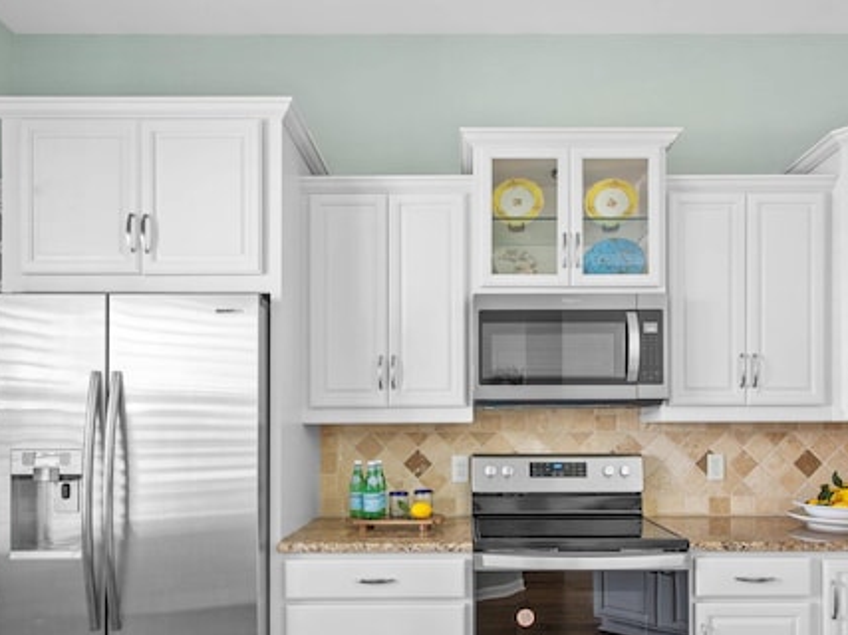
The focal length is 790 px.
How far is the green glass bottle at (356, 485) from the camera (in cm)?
302.7
